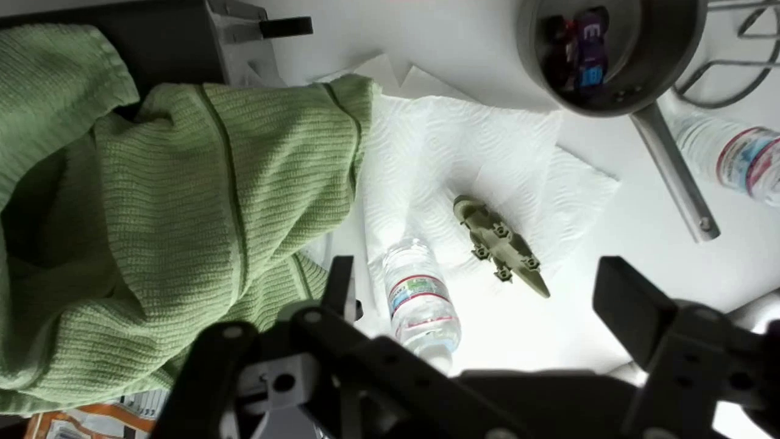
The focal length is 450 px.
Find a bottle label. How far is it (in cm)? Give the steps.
Position in the image: (418, 285)
Endpoints: (388, 300), (444, 284)
Size in the image = √((444 − 388)² + (300 − 284)²) = 58 px
Actual size ≈ 5.6 cm
Distance = focal length × actual size ÷ size in the image = 450 × 5.6 ÷ 58 = 43.4 cm
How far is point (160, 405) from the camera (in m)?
0.298
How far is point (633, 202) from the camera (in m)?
0.540
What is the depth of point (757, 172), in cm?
38.2
